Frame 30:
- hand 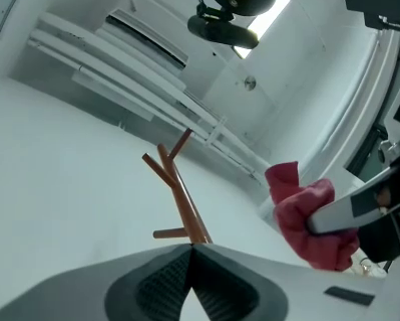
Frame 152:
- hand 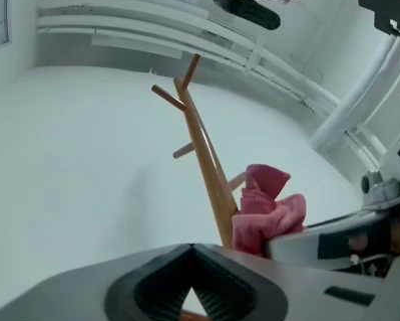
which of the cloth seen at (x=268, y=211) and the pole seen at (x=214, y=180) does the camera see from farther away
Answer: The pole
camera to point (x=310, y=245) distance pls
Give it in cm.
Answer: 8.9 centimetres
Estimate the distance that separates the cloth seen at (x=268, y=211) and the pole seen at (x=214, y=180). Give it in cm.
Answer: 7.9 centimetres
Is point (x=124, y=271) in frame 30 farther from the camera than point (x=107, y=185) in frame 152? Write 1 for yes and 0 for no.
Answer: 0
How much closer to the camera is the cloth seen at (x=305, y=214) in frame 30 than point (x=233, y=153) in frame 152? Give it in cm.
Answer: 53.7 centimetres
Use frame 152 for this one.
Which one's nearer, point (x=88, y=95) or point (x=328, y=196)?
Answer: Point (x=88, y=95)
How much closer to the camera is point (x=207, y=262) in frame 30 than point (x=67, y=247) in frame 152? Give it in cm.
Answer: 16.6 centimetres
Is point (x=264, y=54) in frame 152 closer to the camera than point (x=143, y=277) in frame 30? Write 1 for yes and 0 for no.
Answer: 0
